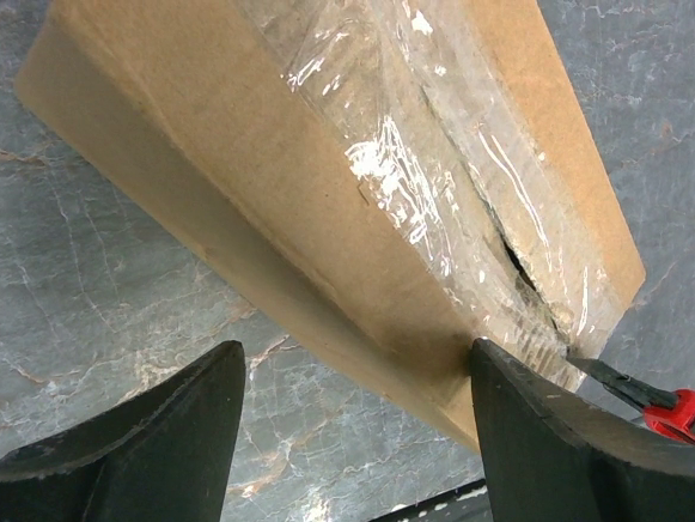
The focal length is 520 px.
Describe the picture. A taped brown cardboard box lies on a grey, veined stone-like surface, with a red-handled cutting tool at its taped seam and two dark gripper fingers in the foreground.
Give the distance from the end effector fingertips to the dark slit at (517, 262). 53 mm
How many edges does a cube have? A cube has 12 edges.
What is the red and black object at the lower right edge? It is a tool with a dark blade and a red handle, likely scissors.
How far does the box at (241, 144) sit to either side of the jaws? 20 mm left
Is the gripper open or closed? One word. Open
